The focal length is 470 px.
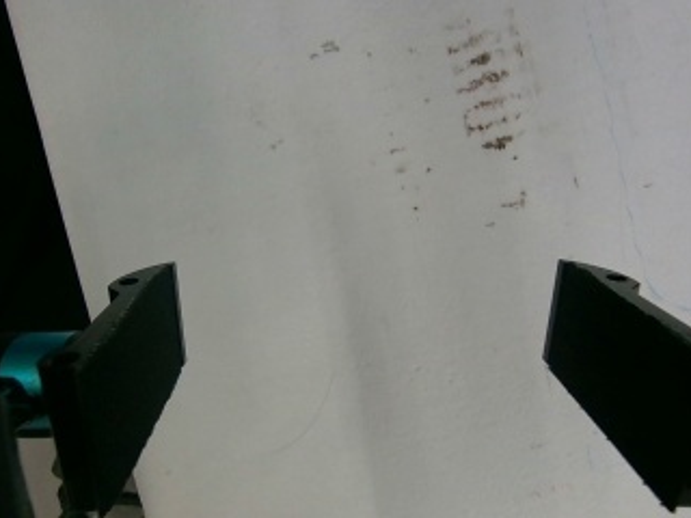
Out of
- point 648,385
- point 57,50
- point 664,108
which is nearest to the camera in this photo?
point 648,385

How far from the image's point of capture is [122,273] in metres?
0.247

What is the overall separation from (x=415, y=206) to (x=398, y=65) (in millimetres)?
75

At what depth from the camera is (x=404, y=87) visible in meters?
0.253

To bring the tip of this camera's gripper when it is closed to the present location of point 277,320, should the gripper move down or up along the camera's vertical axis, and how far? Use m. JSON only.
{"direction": "down", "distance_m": 0.027}

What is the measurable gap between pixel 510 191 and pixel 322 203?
0.333 feet

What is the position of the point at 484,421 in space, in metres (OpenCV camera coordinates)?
(0.077, 0.090, 0.265)

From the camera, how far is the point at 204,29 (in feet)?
0.801

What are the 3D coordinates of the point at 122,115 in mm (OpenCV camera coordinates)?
(-120, -77, 244)

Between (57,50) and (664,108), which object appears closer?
(57,50)

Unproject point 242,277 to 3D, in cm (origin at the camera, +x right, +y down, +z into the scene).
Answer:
(-5.6, 1.0, 25.2)

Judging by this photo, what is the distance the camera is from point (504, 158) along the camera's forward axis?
25.8 centimetres

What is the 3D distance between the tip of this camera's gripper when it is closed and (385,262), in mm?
145

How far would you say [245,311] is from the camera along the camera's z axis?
0.253m

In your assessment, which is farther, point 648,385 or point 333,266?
point 333,266

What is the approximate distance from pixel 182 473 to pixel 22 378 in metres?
0.216

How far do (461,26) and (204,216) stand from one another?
171 millimetres

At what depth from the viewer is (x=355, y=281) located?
25.6 centimetres

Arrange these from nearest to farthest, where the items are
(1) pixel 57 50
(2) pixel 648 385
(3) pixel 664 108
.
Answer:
(2) pixel 648 385, (1) pixel 57 50, (3) pixel 664 108

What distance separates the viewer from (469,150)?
0.842 feet

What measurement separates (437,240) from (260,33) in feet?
0.478

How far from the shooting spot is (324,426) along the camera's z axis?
259 mm

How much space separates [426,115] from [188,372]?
7.47 inches

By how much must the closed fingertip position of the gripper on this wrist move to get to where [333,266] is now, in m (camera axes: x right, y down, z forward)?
(-0.008, -0.002, 0.142)

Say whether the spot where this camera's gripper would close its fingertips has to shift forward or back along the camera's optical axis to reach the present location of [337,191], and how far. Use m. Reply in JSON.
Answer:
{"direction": "forward", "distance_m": 0.140}

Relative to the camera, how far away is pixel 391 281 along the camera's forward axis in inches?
10.12

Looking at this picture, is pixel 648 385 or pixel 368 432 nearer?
pixel 648 385
